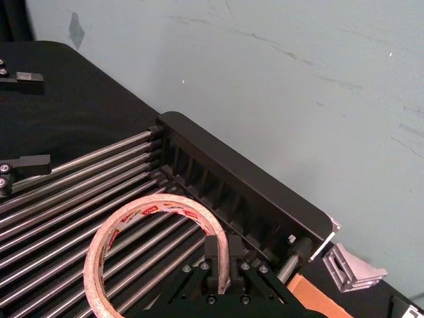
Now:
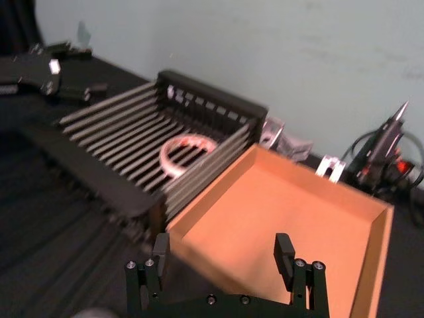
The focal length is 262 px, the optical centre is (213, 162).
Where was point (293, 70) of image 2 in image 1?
[375, 153]
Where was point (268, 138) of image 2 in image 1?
hidden
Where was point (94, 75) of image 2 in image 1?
[77, 88]
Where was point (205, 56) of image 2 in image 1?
[232, 96]
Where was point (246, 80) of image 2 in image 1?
[288, 144]
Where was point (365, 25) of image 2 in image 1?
out of view
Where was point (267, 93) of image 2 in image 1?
[319, 170]
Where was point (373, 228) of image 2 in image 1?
out of view
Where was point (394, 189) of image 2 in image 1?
out of view
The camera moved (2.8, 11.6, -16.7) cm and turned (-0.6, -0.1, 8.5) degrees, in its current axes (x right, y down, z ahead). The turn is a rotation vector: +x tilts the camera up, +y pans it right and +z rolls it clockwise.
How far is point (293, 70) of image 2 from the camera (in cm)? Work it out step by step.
Same point in image 1: (375, 153)
Lens distortion: small
Corrected for the turn = (375, 153) rotated by (0.6, 0.1, -8.5) degrees = (372, 126)
Shift in x = 372 - 293 = 79 px
Pixels from centre = 372 - 213 = 159 px
Depth = (focal length * move right - pixels from centre * move ahead) / shift = (262 * 2.8 - 159 * (-16.7)) / 79 = (733.6 - (-2655.3)) / 79 = 3388.9 / 79 = 42.9 cm
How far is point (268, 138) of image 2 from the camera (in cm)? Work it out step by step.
Same point in image 1: hidden, so can't triangulate
Depth by eye: about 47.9 cm
